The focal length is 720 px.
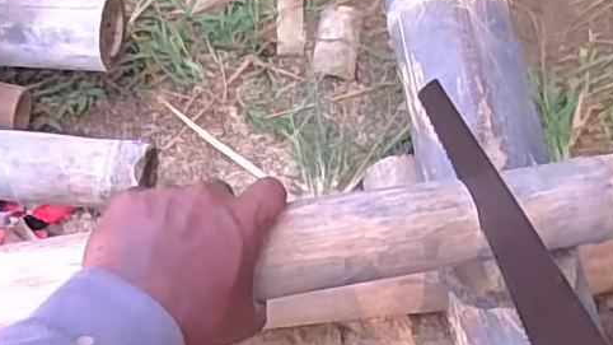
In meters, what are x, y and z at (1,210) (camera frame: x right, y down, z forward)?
(-0.295, 0.037, 0.683)

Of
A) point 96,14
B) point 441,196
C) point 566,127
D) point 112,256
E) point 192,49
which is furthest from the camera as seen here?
point 192,49

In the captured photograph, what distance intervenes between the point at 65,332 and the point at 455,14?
40.2cm

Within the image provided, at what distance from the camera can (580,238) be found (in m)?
0.482

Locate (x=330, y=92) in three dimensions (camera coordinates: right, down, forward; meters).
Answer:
(0.026, -0.088, 0.787)

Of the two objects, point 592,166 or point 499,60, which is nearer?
point 592,166

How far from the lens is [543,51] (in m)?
0.778

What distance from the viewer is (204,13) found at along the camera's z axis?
0.827m

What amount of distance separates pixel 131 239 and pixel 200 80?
0.445m

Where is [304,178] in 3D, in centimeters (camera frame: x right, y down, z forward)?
(-0.2, 0.6, 70.9)

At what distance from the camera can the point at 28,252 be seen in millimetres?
395

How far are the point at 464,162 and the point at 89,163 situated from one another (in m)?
0.314

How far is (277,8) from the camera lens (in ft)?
2.755

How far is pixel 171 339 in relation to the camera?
334mm

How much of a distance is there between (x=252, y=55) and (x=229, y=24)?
48 millimetres

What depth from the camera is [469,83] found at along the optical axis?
0.546 meters

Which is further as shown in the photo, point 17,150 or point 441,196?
point 17,150

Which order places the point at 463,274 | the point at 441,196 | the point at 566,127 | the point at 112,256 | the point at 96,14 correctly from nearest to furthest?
the point at 112,256 < the point at 441,196 < the point at 463,274 < the point at 96,14 < the point at 566,127

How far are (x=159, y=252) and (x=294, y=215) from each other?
0.095m

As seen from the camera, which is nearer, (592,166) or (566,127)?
(592,166)

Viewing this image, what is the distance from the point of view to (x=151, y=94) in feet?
2.592

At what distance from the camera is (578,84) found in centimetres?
76.4

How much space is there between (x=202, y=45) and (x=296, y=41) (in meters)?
0.107
